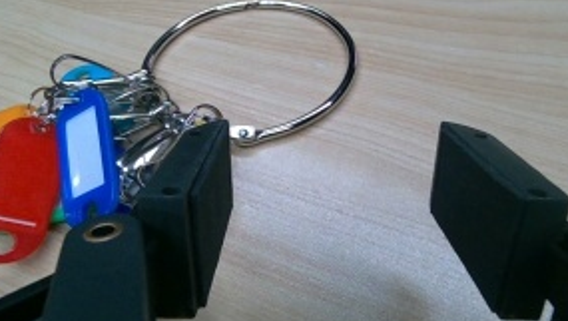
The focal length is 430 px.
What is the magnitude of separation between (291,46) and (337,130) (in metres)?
0.051

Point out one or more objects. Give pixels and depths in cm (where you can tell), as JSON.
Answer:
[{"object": "hoop", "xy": [276, 64]}, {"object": "tags", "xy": [16, 180], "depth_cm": 13.2}]

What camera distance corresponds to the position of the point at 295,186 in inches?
5.65

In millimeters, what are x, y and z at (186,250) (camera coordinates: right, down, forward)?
(-16, 15, 72)

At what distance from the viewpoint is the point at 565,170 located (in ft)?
0.451

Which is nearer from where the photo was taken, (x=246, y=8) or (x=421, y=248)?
(x=421, y=248)

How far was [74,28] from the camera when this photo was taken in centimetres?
20.8

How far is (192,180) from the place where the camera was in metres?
0.075

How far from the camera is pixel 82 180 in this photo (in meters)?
0.130

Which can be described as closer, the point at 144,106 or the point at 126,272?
the point at 126,272

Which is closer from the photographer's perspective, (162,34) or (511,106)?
(511,106)

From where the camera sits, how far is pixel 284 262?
0.423ft

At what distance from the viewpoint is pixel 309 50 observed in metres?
0.182

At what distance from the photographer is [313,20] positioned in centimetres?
19.4

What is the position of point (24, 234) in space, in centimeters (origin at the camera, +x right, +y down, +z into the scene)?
(-7.5, 2.1, 12.9)

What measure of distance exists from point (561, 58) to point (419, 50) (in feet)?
0.181

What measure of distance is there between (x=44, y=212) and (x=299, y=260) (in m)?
0.077

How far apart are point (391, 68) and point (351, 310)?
0.317ft
